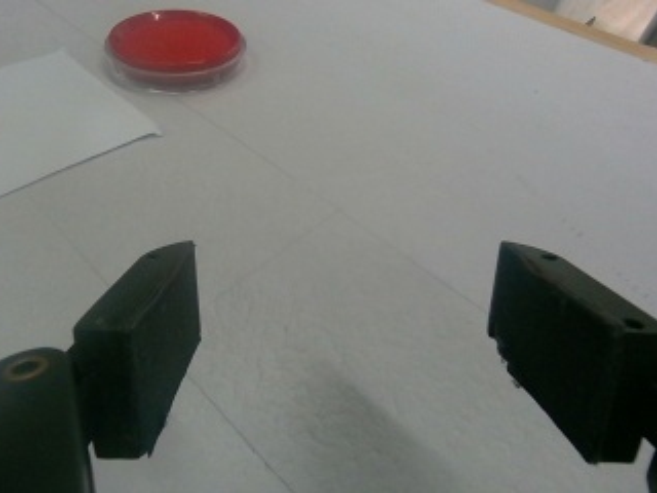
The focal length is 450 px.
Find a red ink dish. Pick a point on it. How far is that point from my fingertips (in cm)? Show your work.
Where the fingertips would meet: pixel (340, 272), depth ~ 11.2 cm
Red ink dish: pixel (173, 48), depth ~ 25.2 cm
Ahead = object depth - fingertip depth = 25.2 - 11.2 = 14.0 cm
Right of the fingertips ~ -8.4 cm
Down from the fingertips ~ -11.9 cm
Straight-line distance = sqrt(ahead**2 + right**2 + down**2) = sqrt(14.0**2 + (-8.4)**2 + (-11.9)**2) = 20.2 cm
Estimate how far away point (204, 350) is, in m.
0.14
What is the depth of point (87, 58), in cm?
26.2
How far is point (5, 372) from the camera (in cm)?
6.3
